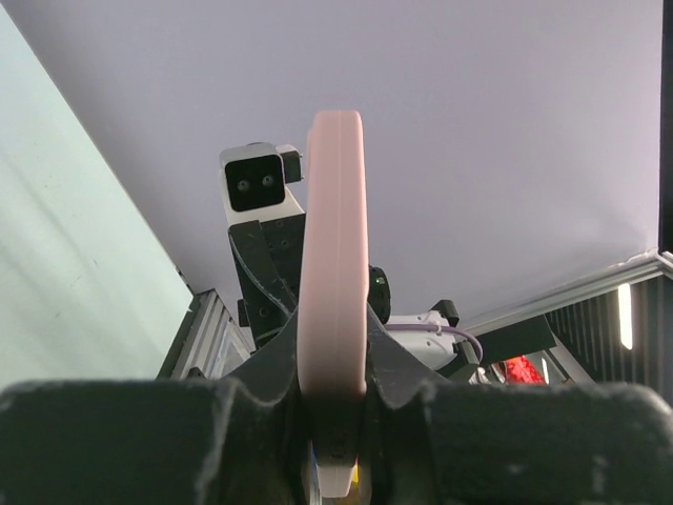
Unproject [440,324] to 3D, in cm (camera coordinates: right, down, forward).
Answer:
(12.2, 8.5, 50.4)

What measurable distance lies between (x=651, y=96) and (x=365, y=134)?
1.718 ft

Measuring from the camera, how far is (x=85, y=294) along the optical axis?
1.643 feet

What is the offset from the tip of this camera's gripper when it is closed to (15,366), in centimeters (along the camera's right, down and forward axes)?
(-30.3, 8.6, 23.2)

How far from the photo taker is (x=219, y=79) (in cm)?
66.1

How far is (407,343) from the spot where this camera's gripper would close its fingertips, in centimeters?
35.5

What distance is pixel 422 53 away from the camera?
2.185 feet

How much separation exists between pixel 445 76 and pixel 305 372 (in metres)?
0.715

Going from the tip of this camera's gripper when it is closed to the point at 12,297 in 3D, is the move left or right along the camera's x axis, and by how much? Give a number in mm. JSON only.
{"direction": "left", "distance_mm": 324}

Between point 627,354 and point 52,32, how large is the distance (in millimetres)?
4367

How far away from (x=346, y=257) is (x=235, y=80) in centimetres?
67.2

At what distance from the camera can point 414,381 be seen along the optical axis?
0.076 metres

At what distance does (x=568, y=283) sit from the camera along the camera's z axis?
914mm

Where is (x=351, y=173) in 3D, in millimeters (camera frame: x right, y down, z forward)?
(3, -19, 94)

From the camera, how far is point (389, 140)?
28.69 inches

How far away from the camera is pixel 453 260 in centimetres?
85.9

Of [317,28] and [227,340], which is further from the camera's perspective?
[227,340]

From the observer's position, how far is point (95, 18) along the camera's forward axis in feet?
1.989

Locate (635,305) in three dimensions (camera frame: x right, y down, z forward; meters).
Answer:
(2.341, 0.396, 3.221)

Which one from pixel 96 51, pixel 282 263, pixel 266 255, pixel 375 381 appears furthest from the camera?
pixel 96 51

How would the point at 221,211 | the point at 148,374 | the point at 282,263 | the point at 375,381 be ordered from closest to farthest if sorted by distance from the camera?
the point at 375,381, the point at 282,263, the point at 148,374, the point at 221,211

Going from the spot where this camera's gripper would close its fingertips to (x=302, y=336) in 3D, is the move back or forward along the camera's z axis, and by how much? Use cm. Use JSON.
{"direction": "back", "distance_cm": 7.5}

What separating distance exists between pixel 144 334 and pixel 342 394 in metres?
0.590

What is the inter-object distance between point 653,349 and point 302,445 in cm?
401.2

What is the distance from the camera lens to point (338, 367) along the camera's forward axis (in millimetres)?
73

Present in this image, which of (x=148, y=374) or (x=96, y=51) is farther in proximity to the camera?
(x=96, y=51)
